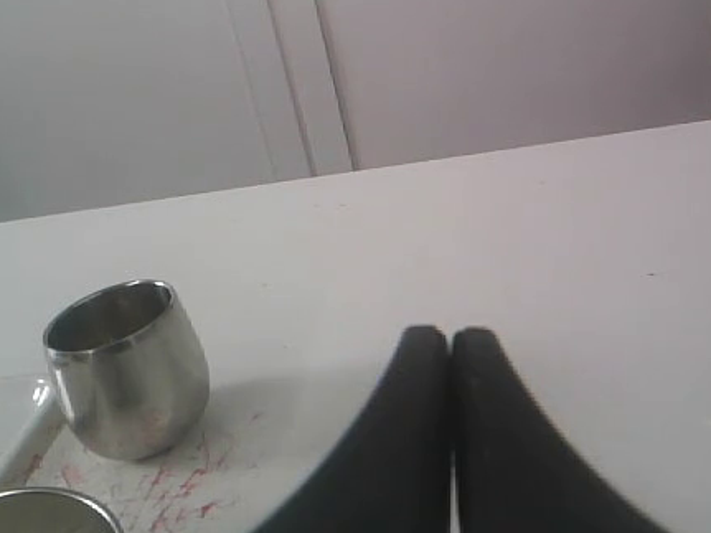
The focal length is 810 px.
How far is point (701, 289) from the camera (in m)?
0.522
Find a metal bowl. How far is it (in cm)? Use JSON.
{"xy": [43, 517], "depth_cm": 32.9}
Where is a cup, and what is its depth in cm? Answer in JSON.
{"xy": [124, 352], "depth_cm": 41.7}
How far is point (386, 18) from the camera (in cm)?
112.7
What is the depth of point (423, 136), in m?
1.203
